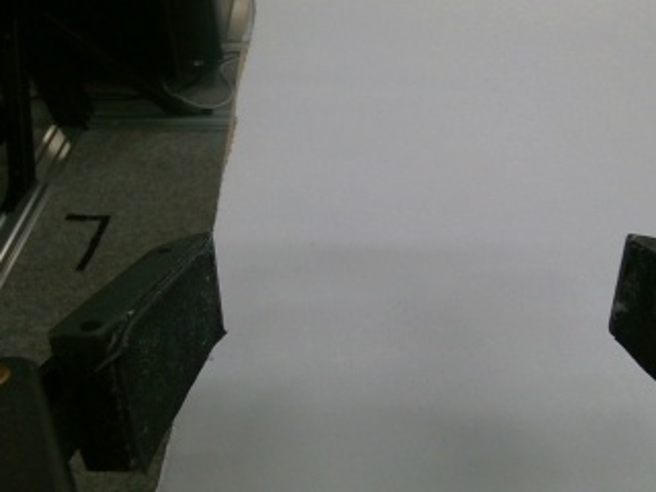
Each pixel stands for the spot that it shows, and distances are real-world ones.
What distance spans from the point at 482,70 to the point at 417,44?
0.05m

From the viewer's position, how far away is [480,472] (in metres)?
0.13

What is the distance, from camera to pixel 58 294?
70.3cm

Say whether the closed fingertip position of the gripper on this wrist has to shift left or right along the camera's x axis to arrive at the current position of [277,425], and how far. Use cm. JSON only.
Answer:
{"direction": "left", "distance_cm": 3.7}

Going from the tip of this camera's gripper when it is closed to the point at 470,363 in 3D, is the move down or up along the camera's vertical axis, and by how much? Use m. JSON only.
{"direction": "down", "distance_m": 0.034}

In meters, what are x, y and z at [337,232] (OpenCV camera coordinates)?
(0.004, -0.006, 0.185)

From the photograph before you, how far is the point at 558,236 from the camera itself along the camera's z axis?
0.592 ft

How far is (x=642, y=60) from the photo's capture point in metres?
0.27

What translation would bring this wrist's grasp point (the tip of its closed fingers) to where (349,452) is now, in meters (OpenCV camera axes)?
(-0.014, 0.056, 0.024)

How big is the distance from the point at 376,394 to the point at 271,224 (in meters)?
0.08

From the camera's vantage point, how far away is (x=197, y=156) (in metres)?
0.86

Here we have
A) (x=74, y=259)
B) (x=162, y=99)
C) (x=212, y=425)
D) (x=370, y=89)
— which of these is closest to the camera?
(x=212, y=425)

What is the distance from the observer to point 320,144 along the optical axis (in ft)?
0.72

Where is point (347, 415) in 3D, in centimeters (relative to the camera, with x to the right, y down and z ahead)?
(0.7, 5.4, 14.2)

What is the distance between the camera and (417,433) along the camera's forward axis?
13.7 centimetres

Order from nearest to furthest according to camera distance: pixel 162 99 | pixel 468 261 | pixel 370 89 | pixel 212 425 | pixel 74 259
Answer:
pixel 212 425
pixel 468 261
pixel 370 89
pixel 74 259
pixel 162 99

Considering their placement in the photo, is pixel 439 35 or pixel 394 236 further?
pixel 439 35

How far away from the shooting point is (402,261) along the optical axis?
0.18 meters

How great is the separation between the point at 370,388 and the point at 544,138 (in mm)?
160

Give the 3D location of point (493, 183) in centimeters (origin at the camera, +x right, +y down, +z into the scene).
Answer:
(7.7, -2.9, 20.1)

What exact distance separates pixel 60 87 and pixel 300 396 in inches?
37.73

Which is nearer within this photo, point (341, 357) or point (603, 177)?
point (341, 357)

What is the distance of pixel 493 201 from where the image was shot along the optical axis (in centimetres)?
19.4

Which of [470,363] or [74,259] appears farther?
[74,259]

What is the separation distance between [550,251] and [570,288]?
18mm

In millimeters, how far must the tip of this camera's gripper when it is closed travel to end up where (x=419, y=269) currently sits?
64

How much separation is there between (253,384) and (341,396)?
1.15 inches
